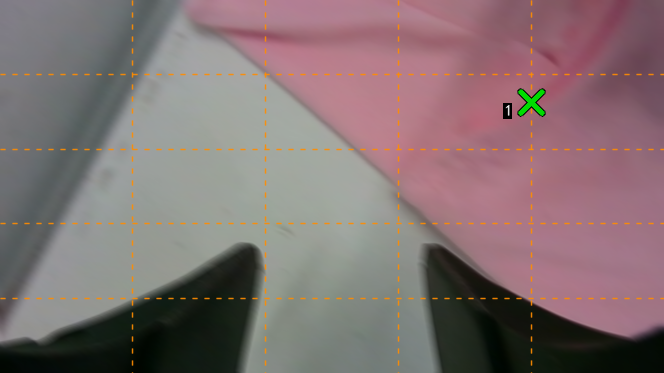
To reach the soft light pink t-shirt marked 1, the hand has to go right.
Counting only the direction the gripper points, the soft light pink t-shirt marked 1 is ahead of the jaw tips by 12 centimetres.
